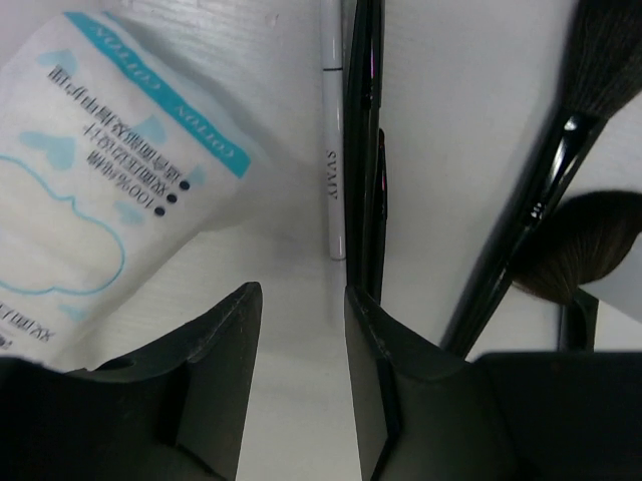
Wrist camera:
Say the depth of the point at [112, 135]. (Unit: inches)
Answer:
About 4.0 inches from the camera.
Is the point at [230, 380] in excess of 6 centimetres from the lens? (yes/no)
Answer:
Yes.
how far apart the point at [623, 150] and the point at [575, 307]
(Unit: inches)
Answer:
2.8 inches
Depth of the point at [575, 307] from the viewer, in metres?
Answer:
About 0.178 metres.
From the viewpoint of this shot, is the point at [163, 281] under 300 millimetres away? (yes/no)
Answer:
Yes.
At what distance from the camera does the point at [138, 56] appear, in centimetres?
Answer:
The depth is 10.6 centimetres.
